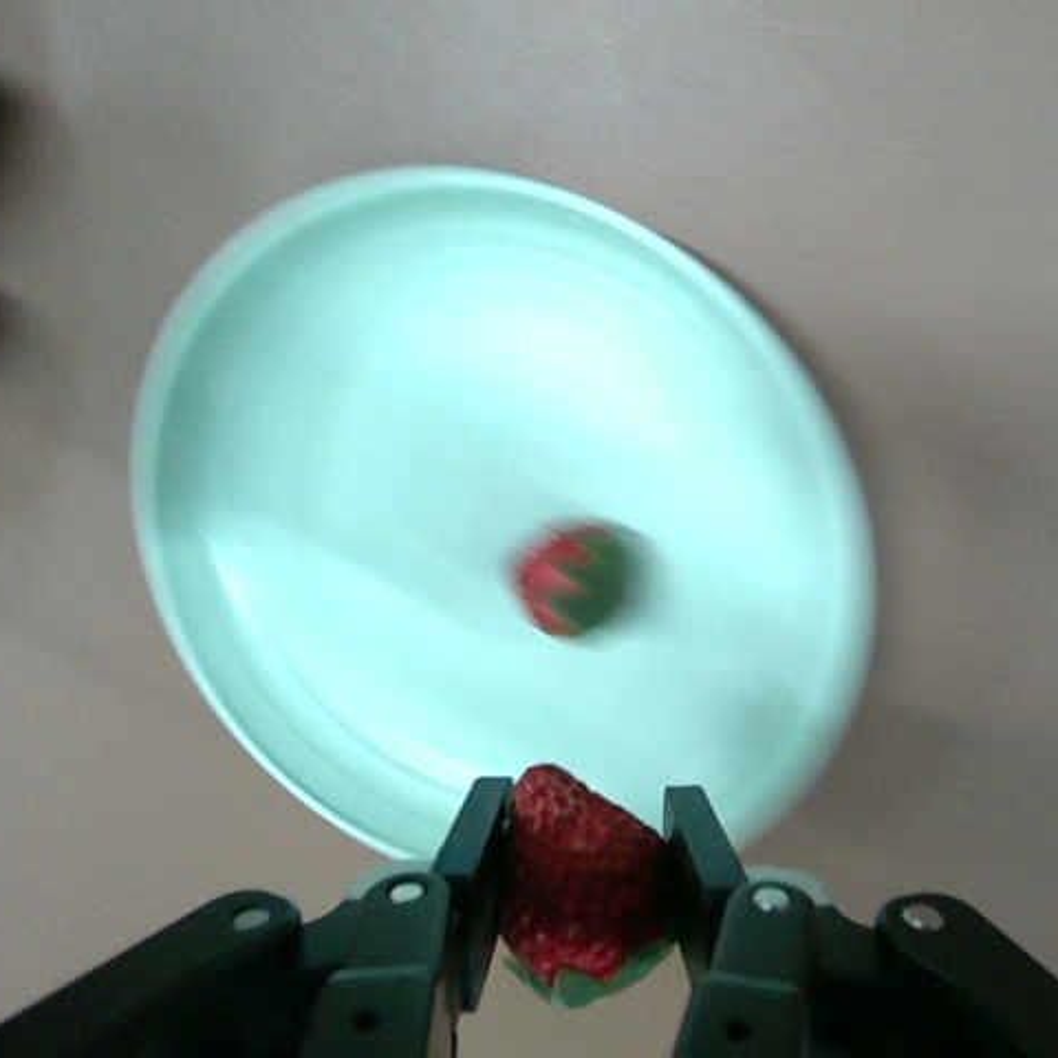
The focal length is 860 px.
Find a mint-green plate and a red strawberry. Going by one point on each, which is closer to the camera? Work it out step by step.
Mint-green plate: pixel (426, 364), depth ≈ 22.6 cm
Red strawberry: pixel (587, 891), depth ≈ 13.3 cm
Depths: 13.3 < 22.6
Closer: red strawberry
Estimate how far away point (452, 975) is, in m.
0.115
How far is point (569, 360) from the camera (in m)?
0.218
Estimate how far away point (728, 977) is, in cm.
9.5
